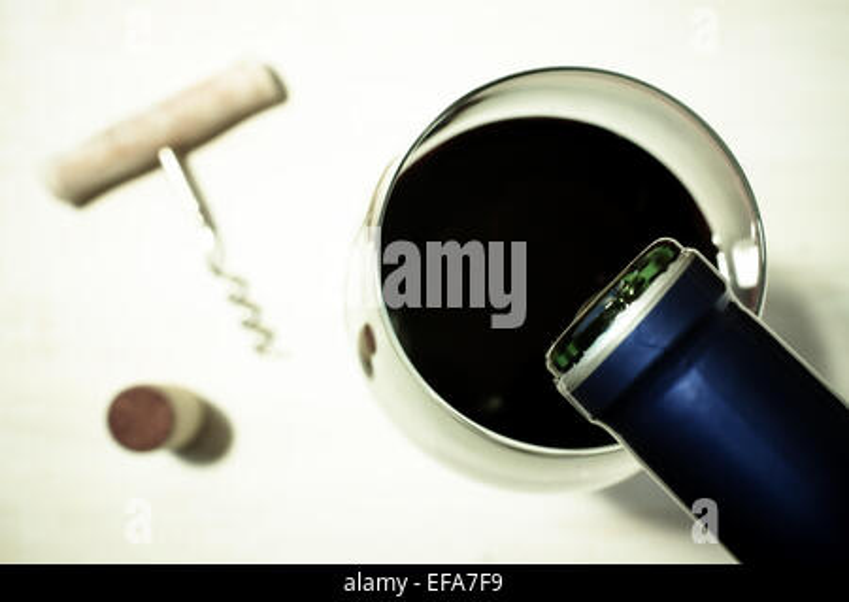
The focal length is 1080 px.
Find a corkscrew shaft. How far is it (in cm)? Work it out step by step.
Position in the image: (216, 248)
Endpoints: (165, 148), (268, 351)
Size in the image = sqrt((268 - 165)**2 + (351 - 148)**2) = 228 px
Real size ~ 7.2 cm
Distance from the camera = focal length * real size / size in the image = 1080 * 7.2 / 228 = 34.1 cm
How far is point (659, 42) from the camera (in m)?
0.342
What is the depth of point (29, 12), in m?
0.347
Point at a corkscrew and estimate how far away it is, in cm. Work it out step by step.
Position in the image: (166, 153)
Endpoints: (159, 104), (257, 350)
Size in the image = sqrt((257 - 159)**2 + (350 - 104)**2) = 265 px
Real size ~ 8.2 cm
Distance from the camera = focal length * real size / size in the image = 1080 * 8.2 / 265 = 33.4 cm
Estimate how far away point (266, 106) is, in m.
0.338
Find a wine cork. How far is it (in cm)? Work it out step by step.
Position in the image: (155, 418)
Endpoints: (108, 419), (204, 414)
Size in the image = sqrt((204 - 108)**2 + (419 - 414)**2) = 96 px
Real size ~ 2.8 cm
Distance from the camera = focal length * real size / size in the image = 1080 * 2.8 / 96 = 31.5 cm
